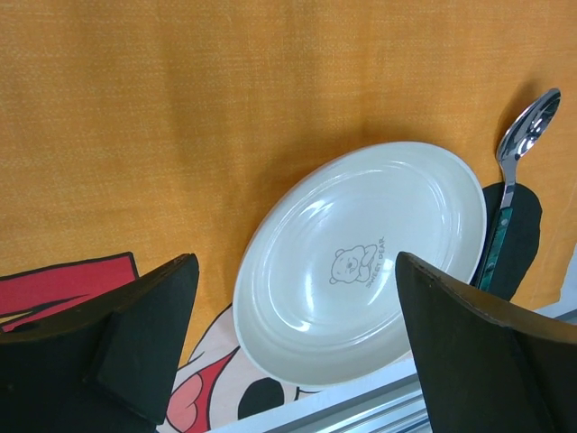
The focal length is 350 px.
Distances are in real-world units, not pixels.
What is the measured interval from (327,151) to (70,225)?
14.7 cm

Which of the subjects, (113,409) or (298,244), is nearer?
(113,409)

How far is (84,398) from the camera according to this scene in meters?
0.07

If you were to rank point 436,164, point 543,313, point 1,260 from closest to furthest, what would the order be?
point 1,260, point 436,164, point 543,313

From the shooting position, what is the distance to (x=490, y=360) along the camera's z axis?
0.07 meters

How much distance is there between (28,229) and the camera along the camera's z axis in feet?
0.57

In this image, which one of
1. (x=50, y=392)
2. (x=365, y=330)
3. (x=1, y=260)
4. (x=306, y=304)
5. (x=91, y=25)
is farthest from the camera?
(x=365, y=330)

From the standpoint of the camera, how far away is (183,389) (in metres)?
0.26

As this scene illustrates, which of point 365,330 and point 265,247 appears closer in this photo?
point 265,247

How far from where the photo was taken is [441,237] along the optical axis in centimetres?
27.7

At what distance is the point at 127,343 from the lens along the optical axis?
3.51 inches

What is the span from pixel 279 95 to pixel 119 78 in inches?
3.08

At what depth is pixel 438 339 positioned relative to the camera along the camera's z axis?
0.10 metres

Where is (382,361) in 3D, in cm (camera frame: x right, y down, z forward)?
(7.6, 12.2, 29.6)

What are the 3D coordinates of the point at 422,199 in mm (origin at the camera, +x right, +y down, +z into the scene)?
(93, -12, 254)

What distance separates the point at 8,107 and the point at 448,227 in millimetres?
277

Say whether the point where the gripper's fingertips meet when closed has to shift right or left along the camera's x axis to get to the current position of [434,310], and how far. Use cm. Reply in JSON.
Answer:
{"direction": "right", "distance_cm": 4.2}

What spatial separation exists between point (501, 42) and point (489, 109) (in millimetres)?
43

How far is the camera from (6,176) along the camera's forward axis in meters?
0.16

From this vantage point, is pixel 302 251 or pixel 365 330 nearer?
pixel 302 251

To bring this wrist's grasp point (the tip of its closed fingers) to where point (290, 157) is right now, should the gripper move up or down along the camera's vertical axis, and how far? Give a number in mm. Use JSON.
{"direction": "up", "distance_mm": 54}

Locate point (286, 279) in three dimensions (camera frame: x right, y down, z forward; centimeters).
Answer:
(-0.5, 4.3, 24.6)

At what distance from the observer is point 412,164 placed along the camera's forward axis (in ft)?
0.74

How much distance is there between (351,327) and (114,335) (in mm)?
238

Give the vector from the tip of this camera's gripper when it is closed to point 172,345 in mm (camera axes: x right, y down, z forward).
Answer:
(-42, 25, -29)

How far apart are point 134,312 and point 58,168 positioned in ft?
0.37

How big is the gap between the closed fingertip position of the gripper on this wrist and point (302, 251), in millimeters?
90
